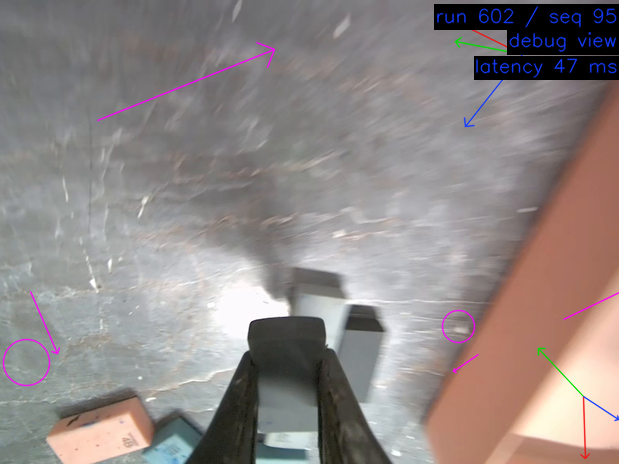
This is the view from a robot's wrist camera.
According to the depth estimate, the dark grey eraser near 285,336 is 3 inches from the camera.
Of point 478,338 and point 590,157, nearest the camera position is point 590,157.
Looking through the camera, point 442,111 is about 4 inches away.
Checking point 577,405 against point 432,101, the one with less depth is point 432,101.
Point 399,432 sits 7 inches from the camera.
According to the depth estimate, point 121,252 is 4 inches from the camera.
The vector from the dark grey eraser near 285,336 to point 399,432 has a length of 6 inches.
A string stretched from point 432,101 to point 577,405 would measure 8 inches.
